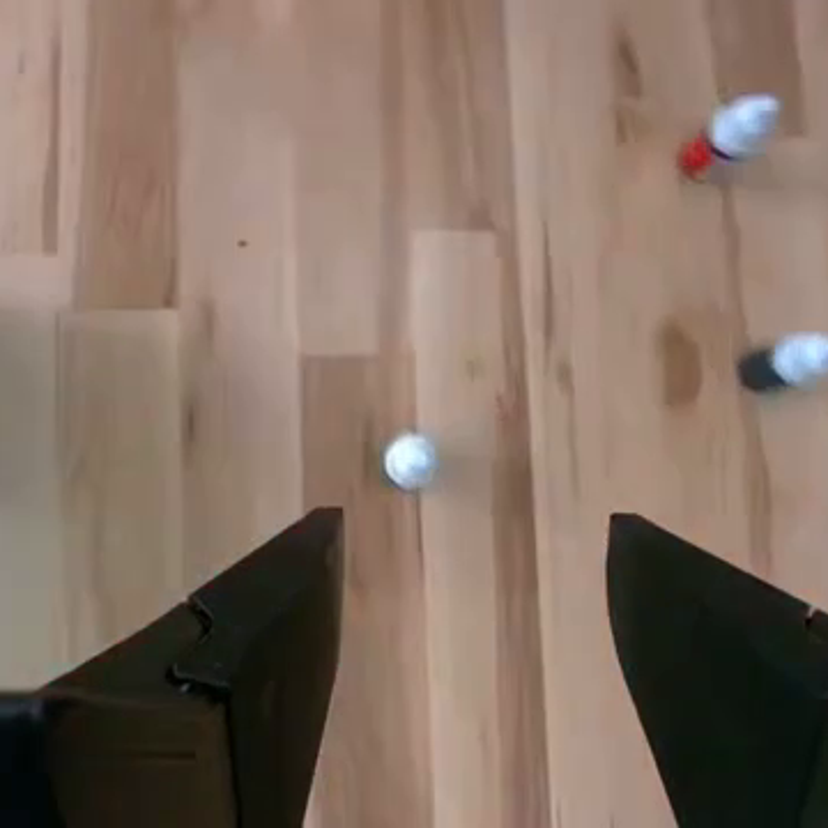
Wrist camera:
Cropping slivers off the image's lower edge, which object is lost sooner, the small white-capped bottle near (408, 461) or the white cap near (741, 127)?
=> The small white-capped bottle
If the white cap near (741, 127) is dragged toward the small white-capped bottle near (408, 461), which side of the white cap near (741, 127) leads, left or right?
=> Left
Suppose the small white-capped bottle near (408, 461) was accidentally set down in the white cap near (741, 127)'s spot. To return it, should it go right or left in this view?
=> Left
